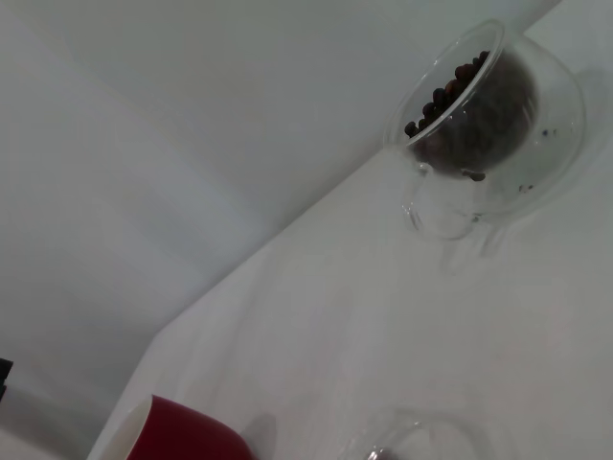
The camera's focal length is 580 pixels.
Operator: From this vantage point, how far off is point <571, 310> (cm)?
Robot: 24.8 cm
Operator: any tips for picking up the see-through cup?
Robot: grip it gently and keep it level
Operator: What is the depth value of the coffee beans near <450, 91> (cm)?
Robot: 33.1 cm
Operator: If I'm looking through this camera, how far away is point <11, 78> (cm)?
Robot: 67.6 cm
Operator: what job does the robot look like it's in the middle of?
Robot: probably moving or pouring beans between cups
Operator: What's the spatial distance between point <571, 310> and the coffee beans near <450, 91> (cm)?
Robot: 14.4 cm
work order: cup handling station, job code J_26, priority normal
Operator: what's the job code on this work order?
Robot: J_26
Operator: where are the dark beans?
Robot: they're inside a clear glass cup on the white surface.
